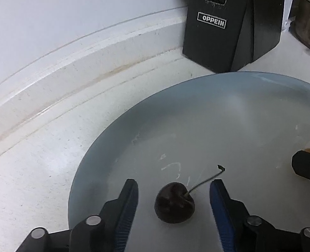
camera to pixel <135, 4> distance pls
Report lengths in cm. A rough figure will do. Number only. 22
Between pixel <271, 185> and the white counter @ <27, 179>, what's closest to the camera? pixel <271, 185>
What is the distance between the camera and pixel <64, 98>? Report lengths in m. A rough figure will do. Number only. 0.24
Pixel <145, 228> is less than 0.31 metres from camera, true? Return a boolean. True
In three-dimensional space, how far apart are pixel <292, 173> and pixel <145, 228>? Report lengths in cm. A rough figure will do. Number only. 13
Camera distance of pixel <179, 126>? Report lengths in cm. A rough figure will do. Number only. 18
